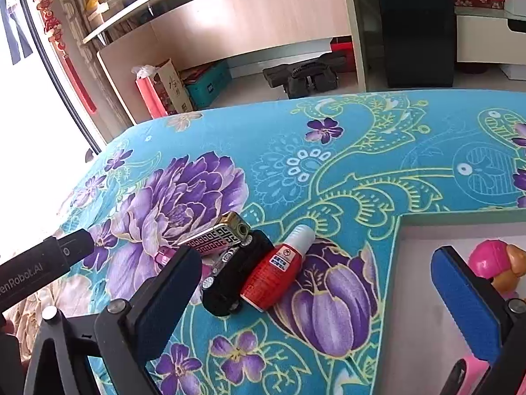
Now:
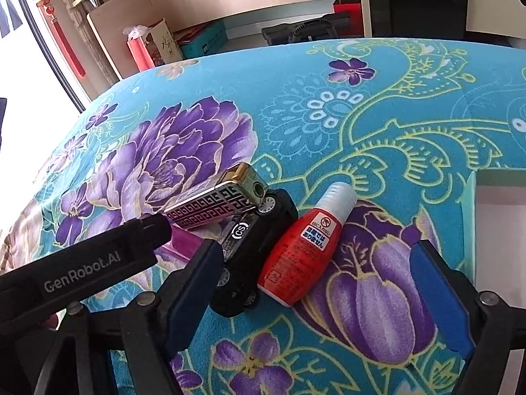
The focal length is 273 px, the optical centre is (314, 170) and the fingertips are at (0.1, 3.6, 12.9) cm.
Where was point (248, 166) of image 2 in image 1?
[235, 214]
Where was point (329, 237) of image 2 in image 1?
[289, 263]
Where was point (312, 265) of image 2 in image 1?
[278, 282]
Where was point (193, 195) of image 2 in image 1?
[199, 233]
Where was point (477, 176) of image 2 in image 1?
[401, 221]
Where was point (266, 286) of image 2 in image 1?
[247, 296]
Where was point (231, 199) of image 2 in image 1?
[224, 236]
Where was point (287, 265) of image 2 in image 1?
[261, 282]
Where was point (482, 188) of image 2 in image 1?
[412, 228]
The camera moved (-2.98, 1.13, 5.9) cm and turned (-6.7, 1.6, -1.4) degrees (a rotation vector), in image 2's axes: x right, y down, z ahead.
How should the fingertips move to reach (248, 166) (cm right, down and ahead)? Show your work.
In image 1: (235, 214)
Lens distortion: too large to triangulate
Depth: about 13.2 cm
Right of the camera = (x - centre x) * depth / focal length = (248 - 314) * 13.2 / 273 = -3.2 cm
Down from the camera = (y - centre y) * depth / focal length = (166 - 170) * 13.2 / 273 = -0.2 cm
From the fingertips = (right, down, depth) - fingertips = (-3.2, -0.2, 13.2) - (0.1, 3.6, 12.9) = (-3.3, -3.8, 0.3) cm
Between the fingers? no
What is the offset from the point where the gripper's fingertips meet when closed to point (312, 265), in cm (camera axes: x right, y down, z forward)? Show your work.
In image 1: (278, 282)
Lens distortion: small
Corrected for the turn = (278, 282) rotated by (6.7, -1.6, 1.4) degrees = (270, 246)
Shift in x = 270 - 312 = -42 px
Pixels from centre = 270 - 314 = -44 px
Depth = (focal length * move right - pixels from centre * move ahead) / shift = (273 * (-2.98) - (-44) * 5.9) / (-42) = (-813.54 - (-259.6)) / (-42) = -553.94 / (-42) = 13.2 cm
Right of the camera: about -0.1 cm
Down from the camera: about 4.8 cm
From the fingertips = (right, down, depth) - fingertips = (-0.1, 4.8, 13.2) - (0.1, 3.6, 12.9) = (-0.2, 1.2, 0.3) cm
Between the fingers? maybe
